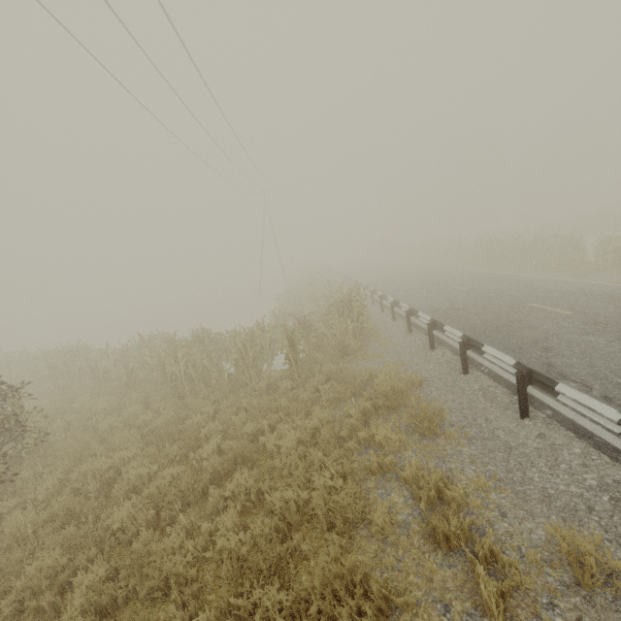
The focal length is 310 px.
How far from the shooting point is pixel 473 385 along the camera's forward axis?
712 centimetres

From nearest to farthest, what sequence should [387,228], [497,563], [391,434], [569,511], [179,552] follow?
[497,563], [569,511], [179,552], [391,434], [387,228]

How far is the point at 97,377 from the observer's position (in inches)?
501

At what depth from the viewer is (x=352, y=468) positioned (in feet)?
18.1

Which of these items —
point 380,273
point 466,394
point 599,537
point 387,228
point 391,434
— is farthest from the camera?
point 387,228

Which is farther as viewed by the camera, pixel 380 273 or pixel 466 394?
pixel 380 273

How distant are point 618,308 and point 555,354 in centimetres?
385

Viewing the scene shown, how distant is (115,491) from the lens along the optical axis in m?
5.88

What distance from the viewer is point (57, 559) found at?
4.52 m

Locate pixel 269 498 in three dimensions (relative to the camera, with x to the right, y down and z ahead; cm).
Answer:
(-60, 274, 454)

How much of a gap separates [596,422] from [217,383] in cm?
910

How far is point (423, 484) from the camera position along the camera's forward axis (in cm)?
429

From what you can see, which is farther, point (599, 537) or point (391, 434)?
point (391, 434)

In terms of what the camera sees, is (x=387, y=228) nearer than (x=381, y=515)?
No

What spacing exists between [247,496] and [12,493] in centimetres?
605

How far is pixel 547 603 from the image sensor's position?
9.89ft

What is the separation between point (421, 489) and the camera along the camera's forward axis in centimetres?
464

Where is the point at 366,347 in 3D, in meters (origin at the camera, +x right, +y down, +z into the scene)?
(2.00, 1.34, 11.12)

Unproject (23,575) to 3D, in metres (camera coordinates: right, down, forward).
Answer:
(-3.91, 3.62, 4.23)

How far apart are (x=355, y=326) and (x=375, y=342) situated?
0.95m
